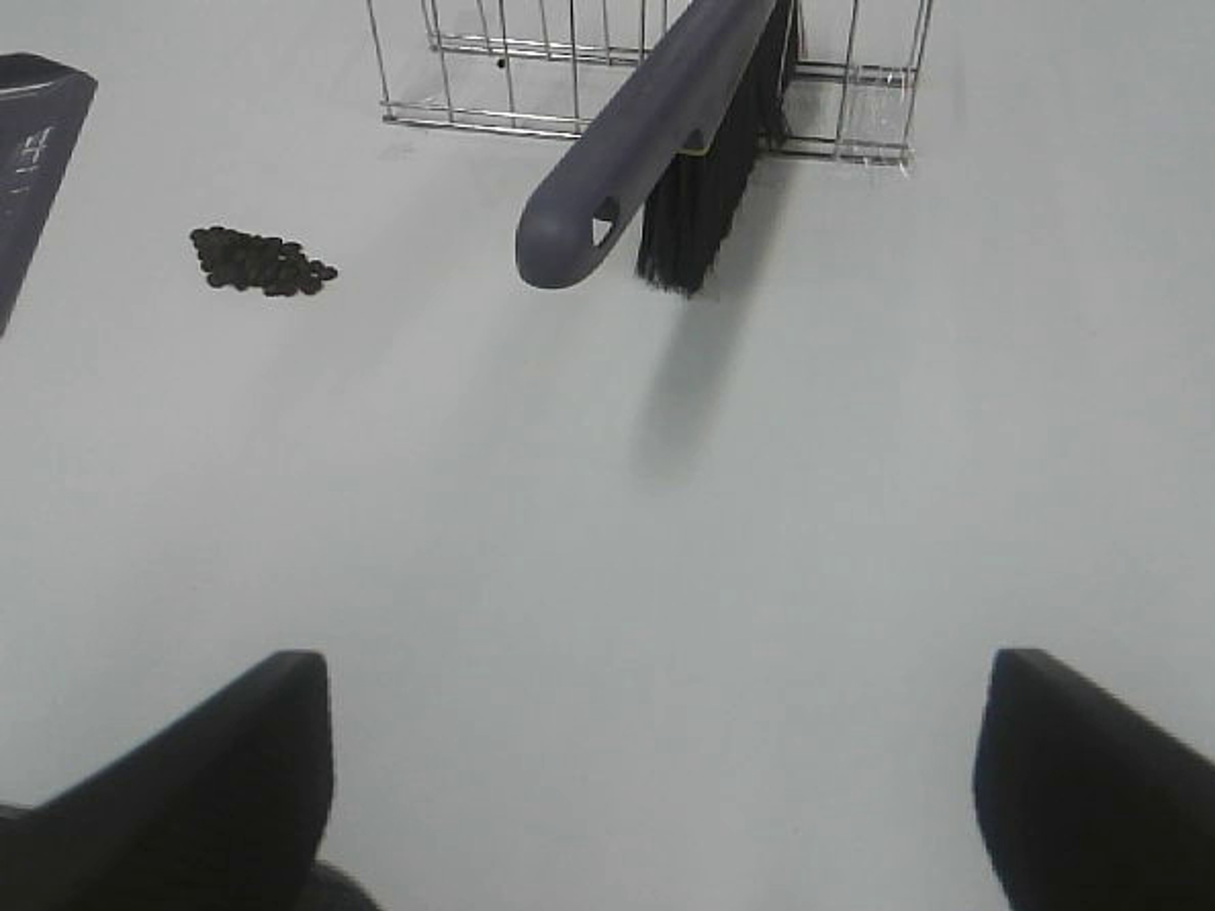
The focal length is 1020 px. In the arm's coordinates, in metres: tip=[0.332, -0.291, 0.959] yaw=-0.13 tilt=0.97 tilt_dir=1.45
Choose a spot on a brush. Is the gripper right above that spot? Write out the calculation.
Brush: pixel (665, 136)
Going straight down, the gripper lands: below the image
Gap right in the image ≈ 0.007 m
Gap up in the image ≈ 0.285 m
Image right, in the arm's axes = (cos(yaw), sin(yaw)) = (cos(-0.13), sin(-0.13)) = (0.992, -0.130)
Image up, in the arm's axes = (-sin(yaw), cos(yaw)) = (0.130, 0.992)
Move = gap right × image right + gap up × image up = 0.007 × (0.992, -0.130) + 0.285 × (0.130, 0.992) = (0.044, 0.282) m
New position = tip + move = (0.332, -0.291) + (0.044, 0.282) = (0.376, -0.009) m
Distance to move = √(0.044² + 0.282²) = 0.285 m
Lined up (within 0.02 m)? 0.285 ≥ 0.02, so no
